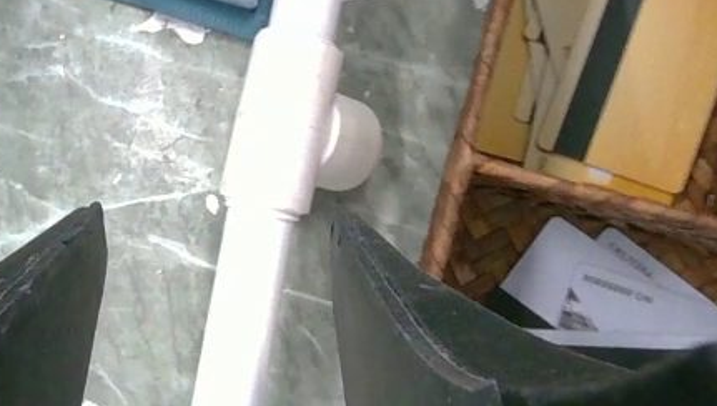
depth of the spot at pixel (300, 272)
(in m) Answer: Approx. 0.309 m.
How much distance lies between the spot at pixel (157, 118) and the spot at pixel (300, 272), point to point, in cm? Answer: Approx. 9.4 cm.
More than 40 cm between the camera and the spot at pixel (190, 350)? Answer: No.
